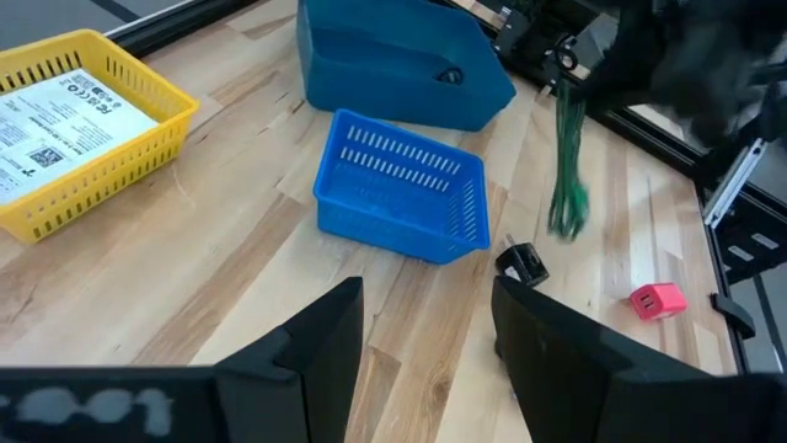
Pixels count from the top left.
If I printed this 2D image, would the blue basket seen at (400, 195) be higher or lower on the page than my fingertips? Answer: In the 2D image, the blue basket seen at (400, 195) appears higher than the fingertips.
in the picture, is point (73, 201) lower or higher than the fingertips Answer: Point (73, 201) is higher in the picture.
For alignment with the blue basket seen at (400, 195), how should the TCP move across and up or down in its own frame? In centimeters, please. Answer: To line the gripper up with the blue basket seen at (400, 195) in its own frame, it should move 0.7 centimeters to the left and 5.6 centimeters down.
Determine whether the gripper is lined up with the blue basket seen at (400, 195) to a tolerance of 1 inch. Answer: No
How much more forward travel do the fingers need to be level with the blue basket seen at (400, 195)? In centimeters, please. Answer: The fingertips would draw level with the blue basket seen at (400, 195) after a forward move of 30.1 centimeters.
